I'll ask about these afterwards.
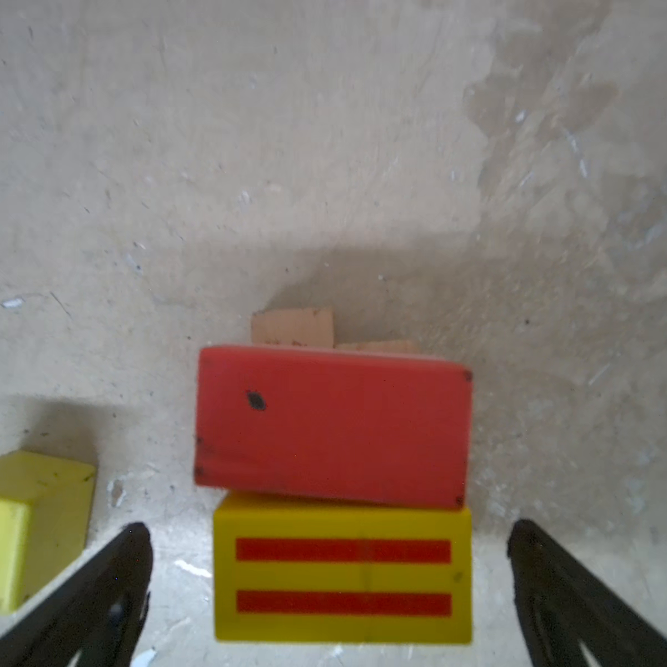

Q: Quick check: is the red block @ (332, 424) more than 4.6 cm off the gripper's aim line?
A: No.
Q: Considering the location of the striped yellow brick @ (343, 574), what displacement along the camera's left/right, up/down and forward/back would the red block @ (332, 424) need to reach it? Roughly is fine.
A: Right 0 cm / down 3 cm / forward 0 cm.
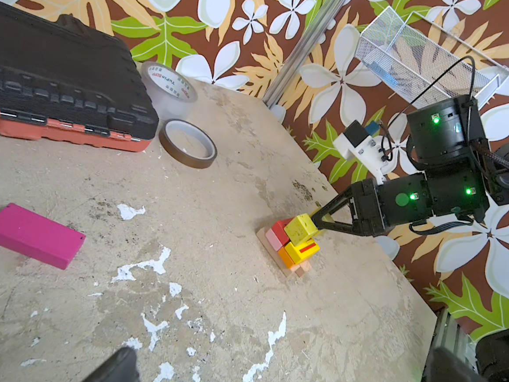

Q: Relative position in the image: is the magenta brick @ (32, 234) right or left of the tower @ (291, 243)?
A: Left.
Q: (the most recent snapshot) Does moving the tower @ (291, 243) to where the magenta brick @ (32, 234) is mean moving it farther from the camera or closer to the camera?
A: Closer.
